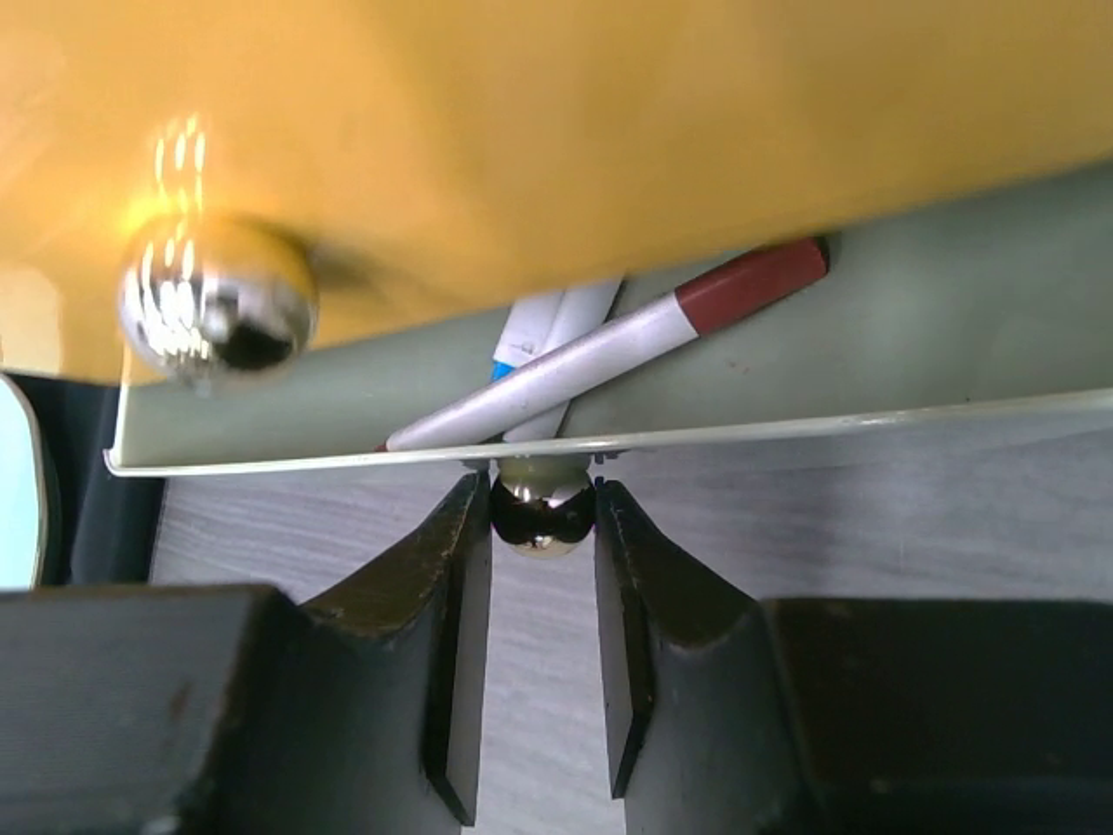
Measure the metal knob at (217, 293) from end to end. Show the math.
True span ≈ 2.1 cm
Edges: (217, 220), (217, 385)
Span in pixels = 385 - 220 = 165 px
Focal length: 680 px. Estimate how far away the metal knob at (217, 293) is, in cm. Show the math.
Depth = focal length · true span / span in pixels = 680 · 2.1 / 165 = 8.7 cm
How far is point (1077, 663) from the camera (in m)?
0.032
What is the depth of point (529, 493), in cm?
13.8
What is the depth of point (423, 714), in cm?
6.8
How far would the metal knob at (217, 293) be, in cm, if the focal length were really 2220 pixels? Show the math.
Depth = focal length · true span / span in pixels = 2220 · 2.1 / 165 = 28.3 cm
